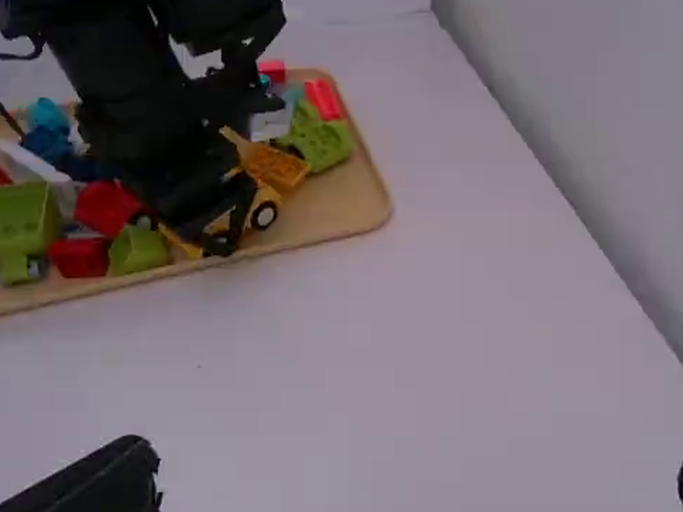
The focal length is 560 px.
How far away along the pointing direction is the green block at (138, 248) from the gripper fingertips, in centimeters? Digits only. 32.5
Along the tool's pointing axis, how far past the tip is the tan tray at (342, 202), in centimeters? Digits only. 42.0
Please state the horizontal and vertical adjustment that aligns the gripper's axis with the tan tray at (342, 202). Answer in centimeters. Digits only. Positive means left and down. 7.4, 10.3
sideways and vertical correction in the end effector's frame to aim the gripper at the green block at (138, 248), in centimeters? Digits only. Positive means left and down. 22.3, 10.8
